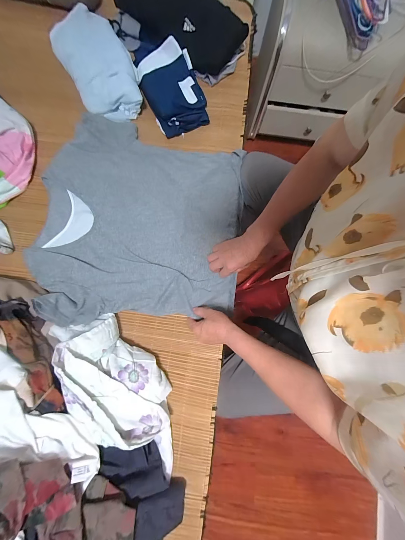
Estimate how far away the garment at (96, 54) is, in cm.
63.7
